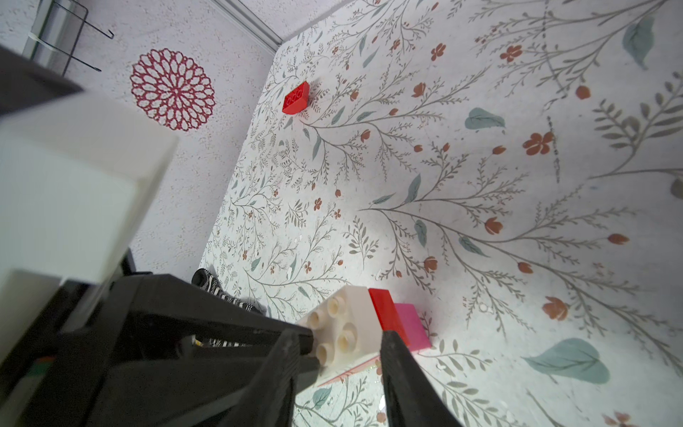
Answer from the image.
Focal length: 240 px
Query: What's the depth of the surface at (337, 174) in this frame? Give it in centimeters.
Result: 31.6 cm.
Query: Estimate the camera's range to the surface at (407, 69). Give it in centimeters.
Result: 27.4 cm, roughly.
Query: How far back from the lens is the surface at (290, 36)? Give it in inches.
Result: The camera is 24.2 in from the surface at (290, 36).
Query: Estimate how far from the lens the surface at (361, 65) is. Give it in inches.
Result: The surface at (361, 65) sits about 13.4 in away.
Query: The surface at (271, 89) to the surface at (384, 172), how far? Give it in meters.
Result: roughly 0.444 m
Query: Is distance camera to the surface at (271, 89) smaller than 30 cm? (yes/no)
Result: no
